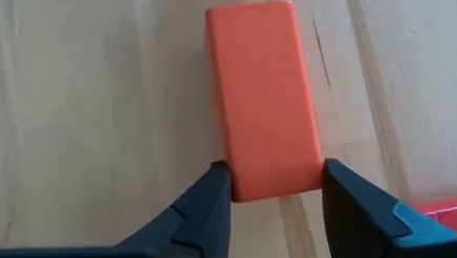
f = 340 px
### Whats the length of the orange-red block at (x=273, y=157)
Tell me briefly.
Somewhere around 5.9 cm.

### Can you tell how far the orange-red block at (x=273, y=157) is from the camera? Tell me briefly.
Roughly 10.0 cm.

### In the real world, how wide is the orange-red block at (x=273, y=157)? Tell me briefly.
Just about 2.8 cm.

